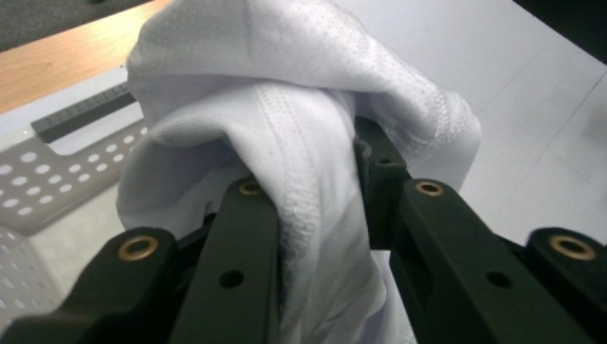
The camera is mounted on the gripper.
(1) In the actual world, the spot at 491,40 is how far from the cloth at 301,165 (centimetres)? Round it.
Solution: That's roughly 54 cm.
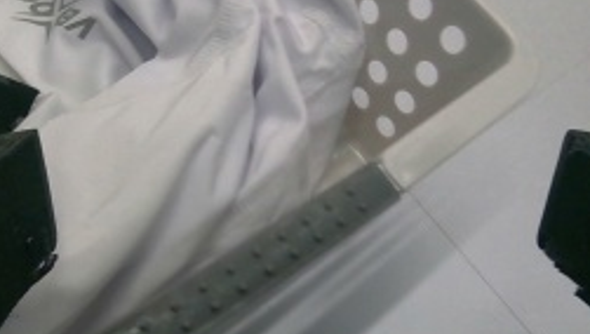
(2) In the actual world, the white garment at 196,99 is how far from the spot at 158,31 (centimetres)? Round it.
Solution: That's roughly 7 cm.
